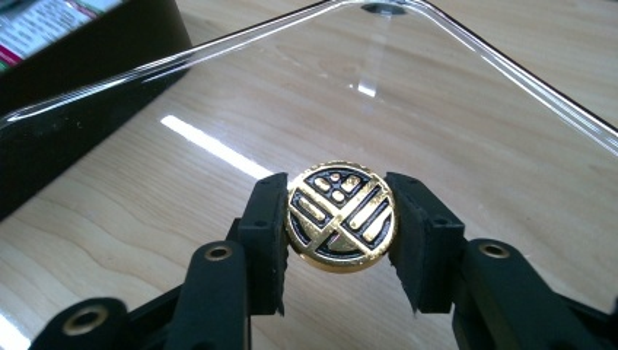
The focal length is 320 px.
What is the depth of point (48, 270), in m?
0.158
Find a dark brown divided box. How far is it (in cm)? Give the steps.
Pixel: (137, 34)
Endpoints: (40, 51), (106, 135)
Size in the image = √((106 − 40)² + (135 − 51)²) = 107 px
Actual size ≈ 5.8 cm
Depth = focal length × actual size ÷ size in the image = 320 × 5.8 ÷ 107 = 17.3 cm
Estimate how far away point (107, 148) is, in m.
0.200
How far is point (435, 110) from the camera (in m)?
0.206
